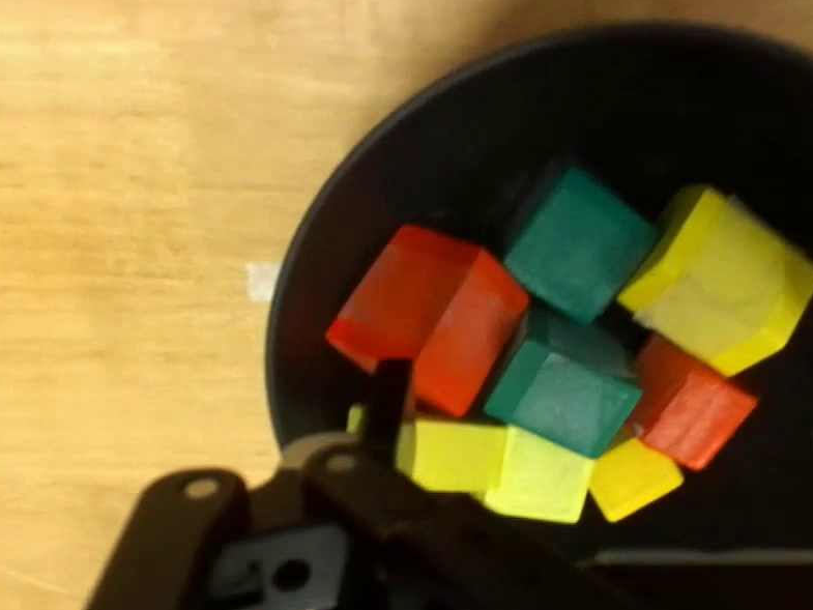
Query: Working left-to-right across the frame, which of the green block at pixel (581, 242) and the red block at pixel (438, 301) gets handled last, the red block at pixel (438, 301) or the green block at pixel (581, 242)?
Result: The green block
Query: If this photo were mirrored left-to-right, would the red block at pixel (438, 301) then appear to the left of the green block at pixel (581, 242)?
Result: No
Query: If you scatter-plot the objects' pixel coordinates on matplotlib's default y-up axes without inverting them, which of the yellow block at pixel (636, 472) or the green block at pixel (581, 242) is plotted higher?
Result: The yellow block
